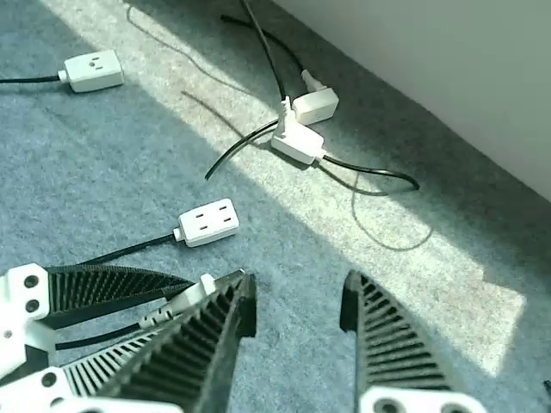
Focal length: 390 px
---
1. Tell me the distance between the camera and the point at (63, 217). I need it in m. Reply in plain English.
Maybe 0.336m.
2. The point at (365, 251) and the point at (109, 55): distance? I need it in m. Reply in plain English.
Estimated: 0.322m.
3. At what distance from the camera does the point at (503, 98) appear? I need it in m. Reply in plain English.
Approximately 0.400m.
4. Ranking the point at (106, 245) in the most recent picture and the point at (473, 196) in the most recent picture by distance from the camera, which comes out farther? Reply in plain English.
The point at (473, 196) in the most recent picture is the more distant one.
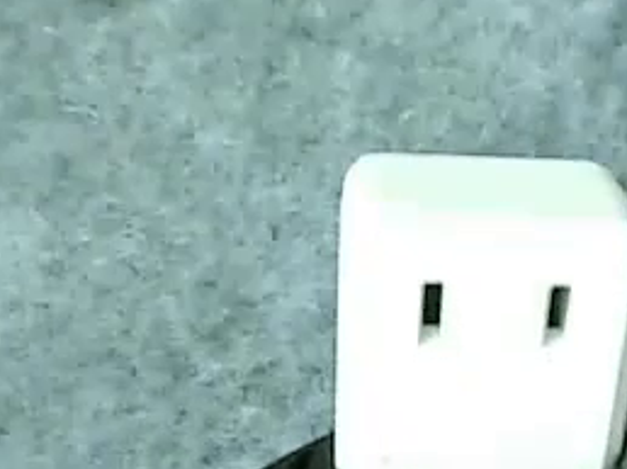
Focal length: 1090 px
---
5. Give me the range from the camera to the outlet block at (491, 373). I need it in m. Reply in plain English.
It's about 0.108m away.
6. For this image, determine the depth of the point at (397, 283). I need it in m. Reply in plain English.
I'd say 0.105m.
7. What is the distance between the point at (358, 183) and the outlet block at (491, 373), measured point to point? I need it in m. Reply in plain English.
It's about 0.023m.
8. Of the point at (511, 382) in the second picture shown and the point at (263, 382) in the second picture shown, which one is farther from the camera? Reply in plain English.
Looks like the point at (263, 382) in the second picture shown.
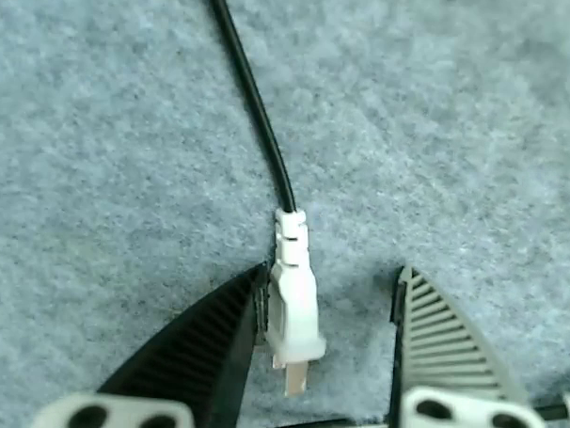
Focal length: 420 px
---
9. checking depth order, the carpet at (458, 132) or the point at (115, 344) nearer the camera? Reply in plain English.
It looks like the carpet at (458, 132) is nearer.
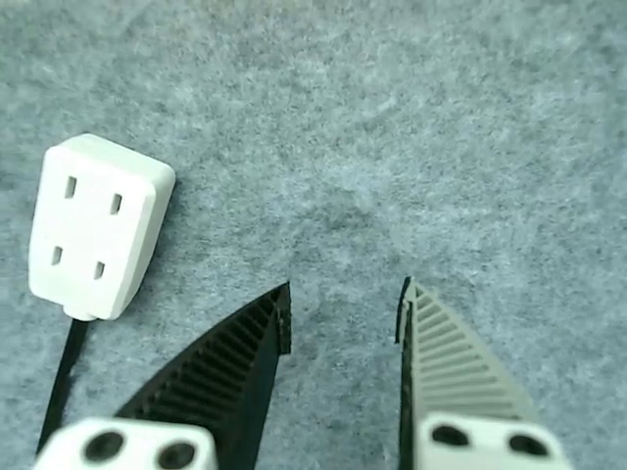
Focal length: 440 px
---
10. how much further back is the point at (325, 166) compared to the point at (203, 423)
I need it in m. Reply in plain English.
About 0.057m.
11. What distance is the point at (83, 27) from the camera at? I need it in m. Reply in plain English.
That's 0.125m.
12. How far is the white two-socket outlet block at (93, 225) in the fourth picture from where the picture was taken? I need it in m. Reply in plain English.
It's about 0.122m away.
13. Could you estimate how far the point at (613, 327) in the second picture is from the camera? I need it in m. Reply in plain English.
About 0.104m from the camera.
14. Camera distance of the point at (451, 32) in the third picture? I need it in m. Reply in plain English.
Around 0.098m.
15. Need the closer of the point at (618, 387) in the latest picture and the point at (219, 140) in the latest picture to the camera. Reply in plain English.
The closer one is the point at (219, 140) in the latest picture.
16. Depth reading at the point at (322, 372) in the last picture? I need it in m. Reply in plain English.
Looks like 0.163m.
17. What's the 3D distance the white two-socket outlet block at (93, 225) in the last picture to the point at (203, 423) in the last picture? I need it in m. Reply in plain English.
0.068m or so.
